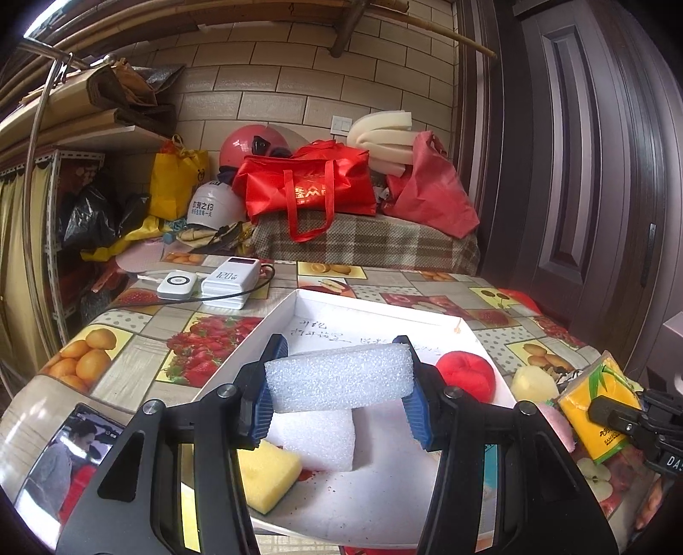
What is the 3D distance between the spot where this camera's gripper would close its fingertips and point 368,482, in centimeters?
11.1

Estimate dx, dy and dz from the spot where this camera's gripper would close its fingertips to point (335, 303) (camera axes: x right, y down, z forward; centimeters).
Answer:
(-0.4, 0.0, 24.7)

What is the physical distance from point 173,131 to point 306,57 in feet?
2.13

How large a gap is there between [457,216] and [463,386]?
66.8 centimetres

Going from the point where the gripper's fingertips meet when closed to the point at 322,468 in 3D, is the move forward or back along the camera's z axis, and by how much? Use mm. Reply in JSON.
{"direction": "forward", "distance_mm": 20}

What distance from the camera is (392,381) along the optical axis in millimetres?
85

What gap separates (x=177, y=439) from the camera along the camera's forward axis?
2.39 inches

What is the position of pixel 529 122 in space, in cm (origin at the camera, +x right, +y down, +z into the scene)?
(76.3, -62.4, 69.7)

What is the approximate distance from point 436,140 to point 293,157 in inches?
20.51

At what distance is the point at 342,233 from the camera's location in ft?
2.50

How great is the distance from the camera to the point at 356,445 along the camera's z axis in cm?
17.8

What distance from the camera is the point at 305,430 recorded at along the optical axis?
169mm

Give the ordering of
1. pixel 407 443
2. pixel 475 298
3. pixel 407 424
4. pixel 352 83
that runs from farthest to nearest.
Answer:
pixel 352 83
pixel 475 298
pixel 407 424
pixel 407 443

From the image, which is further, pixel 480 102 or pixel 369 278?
pixel 480 102

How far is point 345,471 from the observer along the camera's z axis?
0.499 feet

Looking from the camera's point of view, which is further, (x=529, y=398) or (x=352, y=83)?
(x=352, y=83)

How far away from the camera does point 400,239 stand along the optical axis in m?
0.79

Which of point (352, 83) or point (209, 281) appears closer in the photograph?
point (209, 281)

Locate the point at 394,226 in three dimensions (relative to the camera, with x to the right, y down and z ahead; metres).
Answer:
(0.170, -0.162, 0.774)

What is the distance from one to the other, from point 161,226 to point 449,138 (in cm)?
127.1

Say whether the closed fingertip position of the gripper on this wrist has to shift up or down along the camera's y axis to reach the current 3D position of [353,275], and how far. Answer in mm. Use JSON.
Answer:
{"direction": "up", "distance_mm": 45}

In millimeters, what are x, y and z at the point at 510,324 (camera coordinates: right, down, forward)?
(342, 90, 437)

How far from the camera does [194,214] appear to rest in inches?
29.63

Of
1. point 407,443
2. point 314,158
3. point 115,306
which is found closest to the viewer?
point 407,443

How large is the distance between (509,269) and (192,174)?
120.6 centimetres

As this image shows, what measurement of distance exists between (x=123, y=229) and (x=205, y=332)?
675 millimetres

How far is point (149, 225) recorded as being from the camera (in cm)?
69.1
